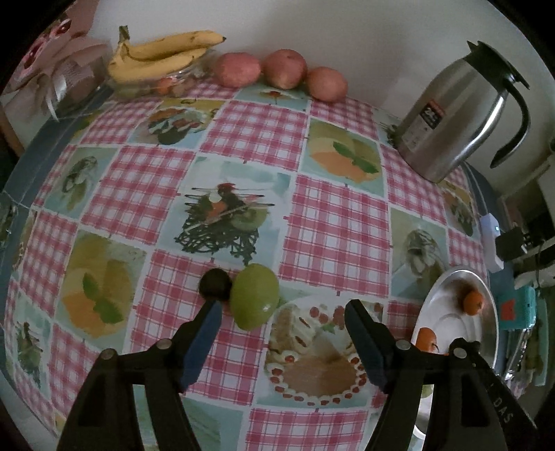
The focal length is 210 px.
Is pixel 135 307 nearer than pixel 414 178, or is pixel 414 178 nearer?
pixel 135 307

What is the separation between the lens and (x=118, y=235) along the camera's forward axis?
180 millimetres

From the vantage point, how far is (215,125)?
24.7 cm

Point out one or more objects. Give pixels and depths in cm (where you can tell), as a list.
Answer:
- steel kettle (457,115)
- small dark fruit (215,284): 16.6 cm
- green fruit (254,294): 15.6 cm

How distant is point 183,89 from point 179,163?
173 mm

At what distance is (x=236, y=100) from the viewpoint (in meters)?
0.276

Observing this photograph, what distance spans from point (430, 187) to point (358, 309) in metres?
0.314

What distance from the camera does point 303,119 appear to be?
0.278m

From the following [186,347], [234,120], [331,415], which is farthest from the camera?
[234,120]

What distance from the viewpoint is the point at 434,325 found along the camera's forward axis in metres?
0.205

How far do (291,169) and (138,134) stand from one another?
229 millimetres

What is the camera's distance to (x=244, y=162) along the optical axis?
234 millimetres

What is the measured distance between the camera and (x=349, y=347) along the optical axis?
0.184 meters

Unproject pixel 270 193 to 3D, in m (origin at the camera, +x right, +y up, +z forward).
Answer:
(-0.012, 0.055, 0.226)

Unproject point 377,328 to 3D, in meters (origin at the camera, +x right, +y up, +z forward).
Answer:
(0.042, -0.037, 0.082)

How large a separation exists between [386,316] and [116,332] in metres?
0.278

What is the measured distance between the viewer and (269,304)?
0.158 meters

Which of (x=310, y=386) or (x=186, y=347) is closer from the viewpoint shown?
(x=186, y=347)
